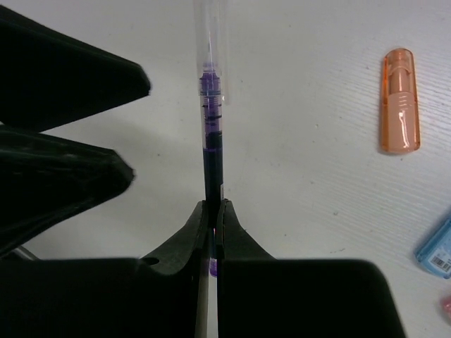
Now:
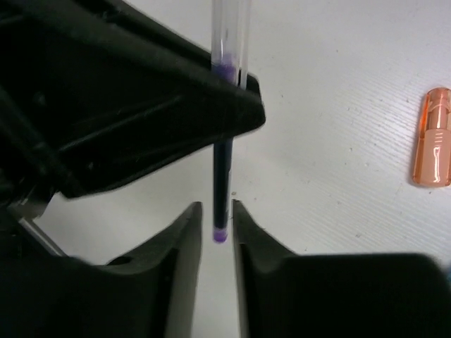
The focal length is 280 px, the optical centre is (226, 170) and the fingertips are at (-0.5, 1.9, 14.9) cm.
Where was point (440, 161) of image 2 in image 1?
[406, 125]
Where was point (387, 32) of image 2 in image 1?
out of view
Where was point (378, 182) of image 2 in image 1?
[348, 156]
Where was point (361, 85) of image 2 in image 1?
[318, 57]
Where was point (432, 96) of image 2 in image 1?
[390, 59]
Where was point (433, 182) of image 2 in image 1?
[403, 147]
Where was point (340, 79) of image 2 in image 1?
[297, 55]
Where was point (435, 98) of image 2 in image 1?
[394, 61]
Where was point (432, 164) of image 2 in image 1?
[399, 129]
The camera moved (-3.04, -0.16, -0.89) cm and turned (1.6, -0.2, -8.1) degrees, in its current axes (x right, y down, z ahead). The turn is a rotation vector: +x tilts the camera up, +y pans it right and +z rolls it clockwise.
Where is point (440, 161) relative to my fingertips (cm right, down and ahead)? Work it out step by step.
Match in image 1: (406, 125)
Lens distortion: small
With the camera's turn undone = (406, 125) rotated by (-1.6, 0.2, 8.1) degrees = (411, 159)
Parallax in x = 411 - 440 = -29 px
Pixels from centre = 411 - 226 = 185 px
Depth = (focal length * move right - pixels from centre * move ahead) / parallax = (280 * (-3.04) - 185 * (-0.89)) / (-29) = (-851.2 - (-164.65)) / (-29) = -686.55 / (-29) = 23.7 cm
Right of the camera: about 18.4 cm
Down from the camera: about -0.8 cm
Offset = (right, down, depth) - fingertips = (18.4, -0.8, 23.7) - (-0.5, 1.9, 14.9) = (18.9, -2.7, 8.8) cm
Between the fingers? no
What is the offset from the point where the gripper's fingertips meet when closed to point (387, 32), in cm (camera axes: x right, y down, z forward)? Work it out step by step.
Match in image 1: out of view, so can't triangulate
Estimated depth: about 25.7 cm
Right of the camera: about 15.0 cm
Down from the camera: about -13.0 cm
Offset = (right, down, depth) - fingertips = (15.0, -13.0, 25.7) - (-0.5, 1.9, 14.9) = (15.5, -14.9, 10.8) cm
Between the fingers? no
